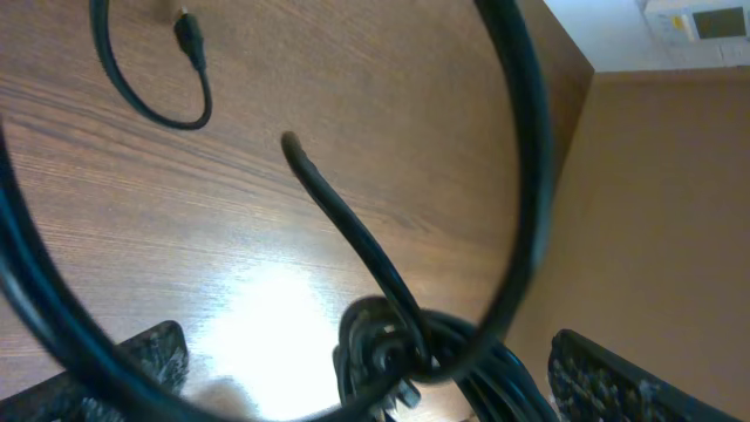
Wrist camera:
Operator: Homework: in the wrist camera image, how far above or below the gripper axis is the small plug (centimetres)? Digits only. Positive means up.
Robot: 6.6
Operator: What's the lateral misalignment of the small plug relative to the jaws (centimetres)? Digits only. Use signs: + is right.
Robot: -15.7
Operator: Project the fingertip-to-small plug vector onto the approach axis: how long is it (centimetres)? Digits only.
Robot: 28.0
